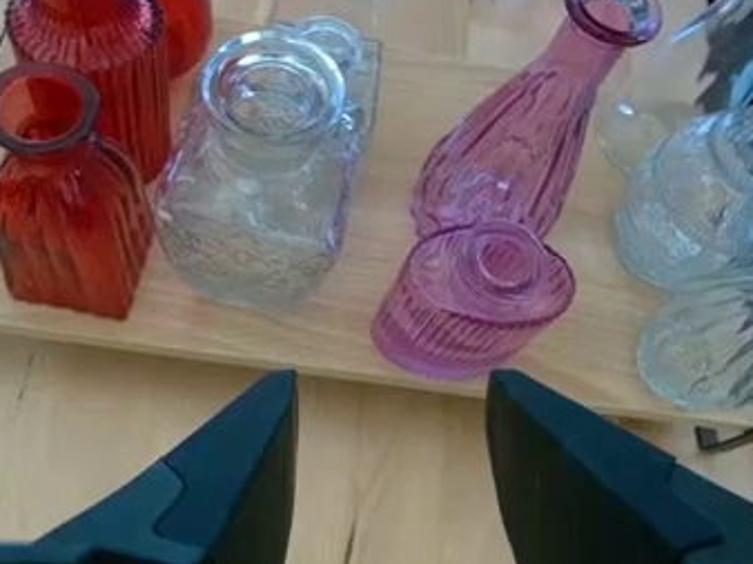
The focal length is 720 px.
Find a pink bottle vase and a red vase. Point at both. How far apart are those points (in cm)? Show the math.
Pink bottle vase: pixel (482, 288), depth ≈ 27.1 cm
Red vase: pixel (85, 16), depth ≈ 25.8 cm
Offset across the image ≈ 17.5 cm
Depth offset = 27.1 - 25.8 = 1.3 cm
Total distance = sqrt(offset across the image^2 + depth offset^2) = sqrt(17.5^2 + 1.3^2) = 17.5 cm
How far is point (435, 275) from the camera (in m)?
0.276
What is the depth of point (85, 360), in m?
0.353
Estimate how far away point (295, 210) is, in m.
0.244
